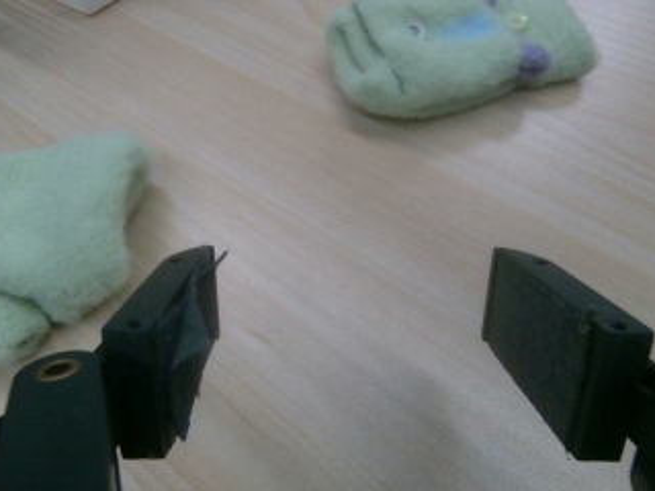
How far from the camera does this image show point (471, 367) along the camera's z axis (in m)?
0.137

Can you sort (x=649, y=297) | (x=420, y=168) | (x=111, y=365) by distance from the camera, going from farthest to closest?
(x=420, y=168) → (x=649, y=297) → (x=111, y=365)

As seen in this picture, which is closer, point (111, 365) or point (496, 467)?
point (111, 365)

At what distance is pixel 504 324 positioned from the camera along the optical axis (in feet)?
0.313

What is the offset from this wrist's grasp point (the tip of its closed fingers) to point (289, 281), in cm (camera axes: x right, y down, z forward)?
(-1.8, 0.4, 4.1)

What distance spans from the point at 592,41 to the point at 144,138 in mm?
198

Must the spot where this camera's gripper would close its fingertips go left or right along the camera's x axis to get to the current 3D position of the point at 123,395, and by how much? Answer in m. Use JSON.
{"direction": "left", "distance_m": 0.035}

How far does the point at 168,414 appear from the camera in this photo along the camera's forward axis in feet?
0.227

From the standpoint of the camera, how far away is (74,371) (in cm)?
6.3

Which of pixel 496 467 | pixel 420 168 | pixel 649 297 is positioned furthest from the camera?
pixel 420 168

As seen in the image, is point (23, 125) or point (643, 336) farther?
point (23, 125)

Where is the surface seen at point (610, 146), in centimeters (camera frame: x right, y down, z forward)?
(11.4, -4.0, 18.3)

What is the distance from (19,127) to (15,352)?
114 mm

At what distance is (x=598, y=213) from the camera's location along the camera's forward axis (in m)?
0.166

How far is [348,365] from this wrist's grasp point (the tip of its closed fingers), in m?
0.038

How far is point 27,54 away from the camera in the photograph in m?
0.221

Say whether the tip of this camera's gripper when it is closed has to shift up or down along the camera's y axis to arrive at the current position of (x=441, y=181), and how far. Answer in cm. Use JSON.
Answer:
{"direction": "up", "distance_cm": 3.4}

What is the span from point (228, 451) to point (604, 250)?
141mm

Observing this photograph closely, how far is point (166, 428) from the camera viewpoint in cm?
6.9

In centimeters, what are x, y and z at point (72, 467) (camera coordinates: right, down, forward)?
(-2.8, 2.5, 4.8)

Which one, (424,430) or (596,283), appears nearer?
(424,430)

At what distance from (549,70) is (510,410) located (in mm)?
143

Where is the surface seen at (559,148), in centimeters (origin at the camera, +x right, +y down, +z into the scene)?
(9.4, -3.9, 18.3)

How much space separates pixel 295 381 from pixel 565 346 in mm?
82

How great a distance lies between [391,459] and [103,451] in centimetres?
9.3

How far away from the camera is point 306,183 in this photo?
17.5cm

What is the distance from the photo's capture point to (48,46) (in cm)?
22.4
